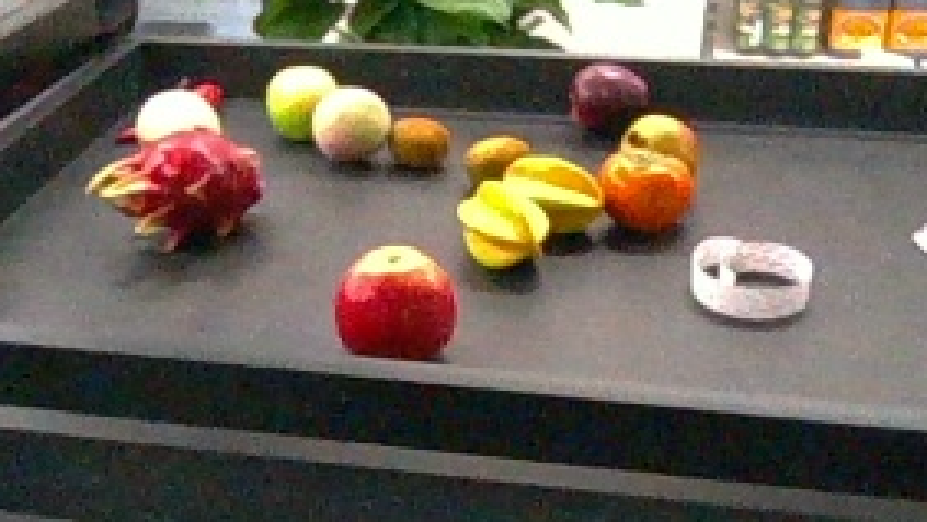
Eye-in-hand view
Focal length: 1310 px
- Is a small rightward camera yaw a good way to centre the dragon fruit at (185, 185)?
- No.
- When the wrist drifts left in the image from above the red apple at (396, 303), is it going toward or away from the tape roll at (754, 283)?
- Away from.
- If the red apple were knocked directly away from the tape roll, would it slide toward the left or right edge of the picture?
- Left.
